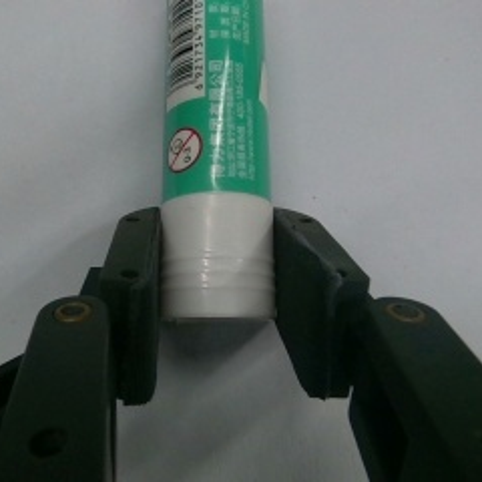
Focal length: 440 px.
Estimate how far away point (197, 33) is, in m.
0.090
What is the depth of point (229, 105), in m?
0.086
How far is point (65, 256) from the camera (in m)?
0.114
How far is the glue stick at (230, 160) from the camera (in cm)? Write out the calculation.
Physical size: about 2.1 cm
Endpoints: (165, 160), (268, 160)
Size in the image = 268 - 165 = 103 px
Depth = focal length * physical size / size in the image = 440 * 2.1 / 103 = 9.0 cm
